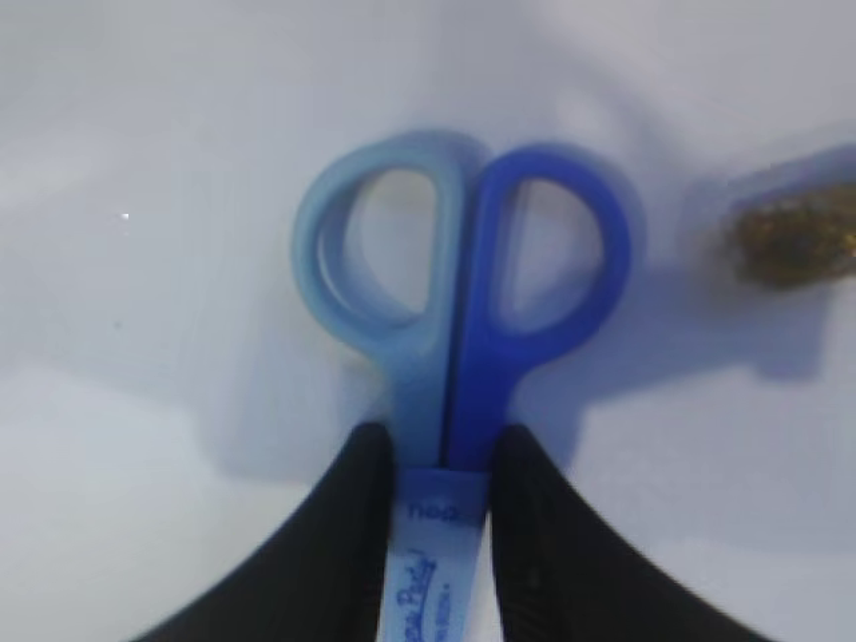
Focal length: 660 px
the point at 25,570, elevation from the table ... 0.0 cm
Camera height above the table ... 10.5 cm
